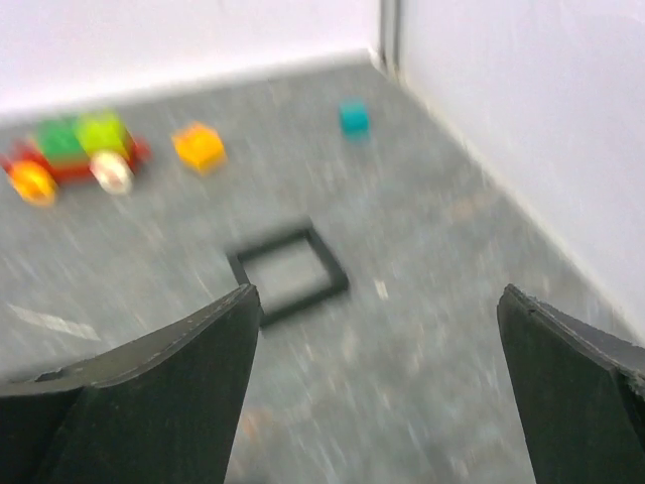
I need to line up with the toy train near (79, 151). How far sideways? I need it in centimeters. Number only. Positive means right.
-26
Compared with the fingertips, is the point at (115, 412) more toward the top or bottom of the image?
bottom
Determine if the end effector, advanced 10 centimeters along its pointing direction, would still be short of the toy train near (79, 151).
yes
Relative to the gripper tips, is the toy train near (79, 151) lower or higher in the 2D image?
higher
